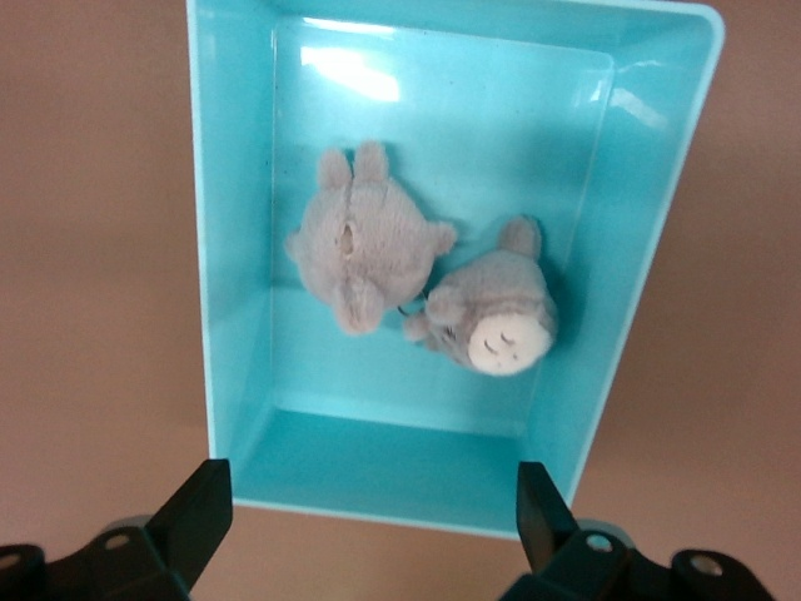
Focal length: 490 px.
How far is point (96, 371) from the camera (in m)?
0.414
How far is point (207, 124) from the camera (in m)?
0.247
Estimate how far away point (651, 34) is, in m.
0.249
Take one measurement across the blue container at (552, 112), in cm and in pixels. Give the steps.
True span ≈ 24.6 cm
Opposite edges: (200, 267), (647, 267)
Span in the image = 647 - 200 = 447 px
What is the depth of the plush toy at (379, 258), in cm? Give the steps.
True span ≈ 9.2 cm
Opposite edges: (319, 189), (414, 297)
Span in the image = sqrt((414 - 319)^2 + (297 - 189)^2) = 144 px
Depth = focal length * true span / span in the image = 490 * 9.2 / 144 = 31.3 cm
